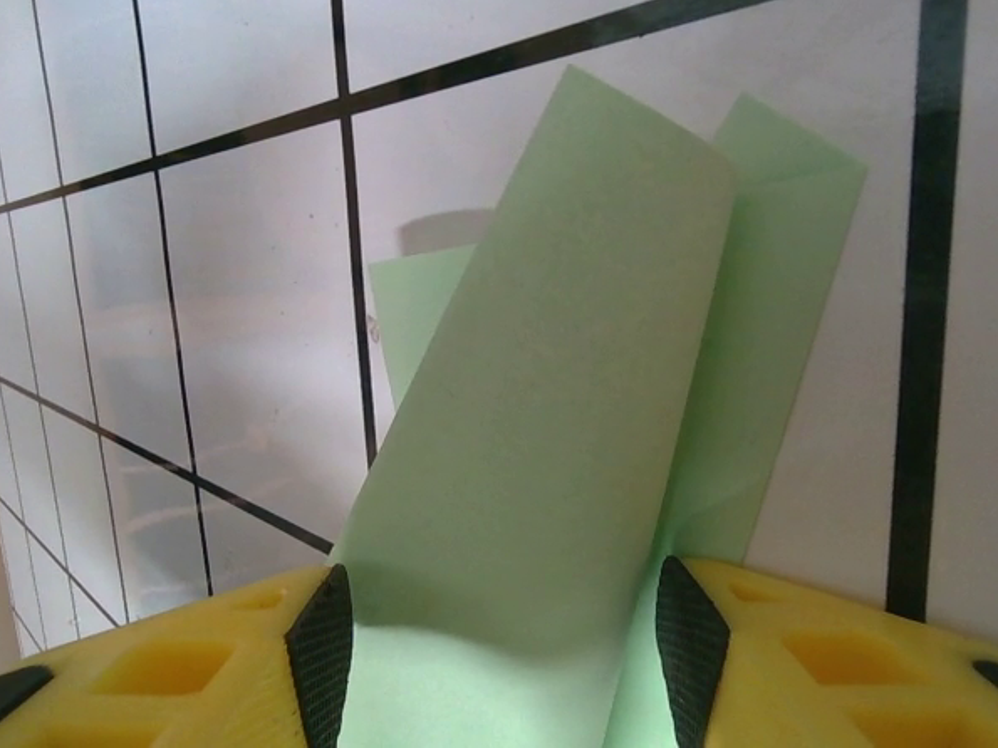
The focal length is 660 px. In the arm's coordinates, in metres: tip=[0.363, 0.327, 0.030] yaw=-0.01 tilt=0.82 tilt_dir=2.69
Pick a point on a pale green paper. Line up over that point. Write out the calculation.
Pale green paper: at (493, 550)
Where the gripper would land: (505, 597)
Gap right in the image ≈ 0.000 m
Gap up in the image ≈ 0.007 m
Image right, in the arm's axes = (cos(yaw), sin(yaw)) = (cos(-0.01), sin(-0.01)) = (1.000, -0.010)
Image up, in the arm's axes = (-sin(yaw), cos(yaw)) = (0.010, 1.000)
Move = gap right × image right + gap up × image up = 0.000 × (1.000, -0.010) + 0.007 × (0.010, 1.000) = (0.000, 0.007) m
Goal = tip + move = (0.363, 0.327) + (0.000, 0.007) = (0.363, 0.334) m
Distance to move = √(0.000² + 0.007²) = 0.007 m
Lined up to begin with (within 0.02 m)? 0.007 < 0.02, so yes
